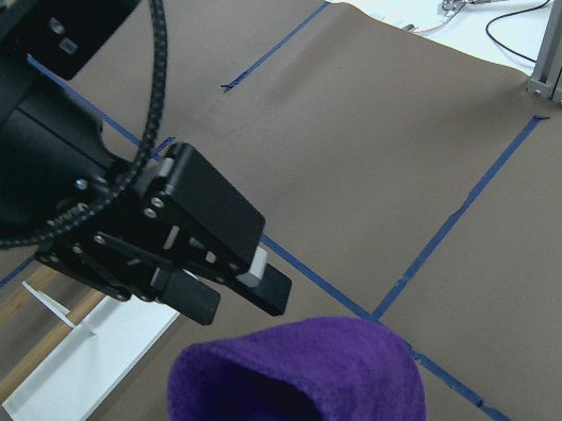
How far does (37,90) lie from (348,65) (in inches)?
23.39

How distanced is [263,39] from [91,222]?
660 mm

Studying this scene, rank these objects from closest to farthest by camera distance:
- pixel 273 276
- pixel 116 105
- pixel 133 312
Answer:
1. pixel 273 276
2. pixel 133 312
3. pixel 116 105

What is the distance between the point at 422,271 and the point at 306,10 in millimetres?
520

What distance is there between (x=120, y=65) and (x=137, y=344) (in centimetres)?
52.2

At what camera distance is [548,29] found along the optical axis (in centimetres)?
57.2

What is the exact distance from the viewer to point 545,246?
0.534 metres

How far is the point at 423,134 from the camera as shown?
64.9 centimetres

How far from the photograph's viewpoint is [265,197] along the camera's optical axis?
0.647 metres

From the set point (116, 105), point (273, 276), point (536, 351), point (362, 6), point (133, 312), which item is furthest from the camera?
point (362, 6)

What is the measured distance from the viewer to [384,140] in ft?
2.155

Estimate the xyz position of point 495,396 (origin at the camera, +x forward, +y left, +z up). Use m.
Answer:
(0.465, -0.202, -0.175)

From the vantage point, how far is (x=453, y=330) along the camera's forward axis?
50.5 centimetres

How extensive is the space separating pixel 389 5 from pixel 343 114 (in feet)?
1.312

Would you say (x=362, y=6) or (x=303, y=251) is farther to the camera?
(x=362, y=6)

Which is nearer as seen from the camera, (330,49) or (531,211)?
(531,211)

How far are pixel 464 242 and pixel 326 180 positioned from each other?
18.8cm

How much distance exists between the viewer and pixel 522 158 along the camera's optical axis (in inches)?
23.56

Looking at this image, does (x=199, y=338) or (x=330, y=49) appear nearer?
(x=199, y=338)

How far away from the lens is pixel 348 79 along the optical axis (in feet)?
2.405

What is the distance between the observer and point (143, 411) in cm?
52.4

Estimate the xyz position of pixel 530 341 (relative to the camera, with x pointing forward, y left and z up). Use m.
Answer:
(0.485, -0.246, -0.130)

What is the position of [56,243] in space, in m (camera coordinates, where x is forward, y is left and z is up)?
(0.251, 0.114, -0.017)
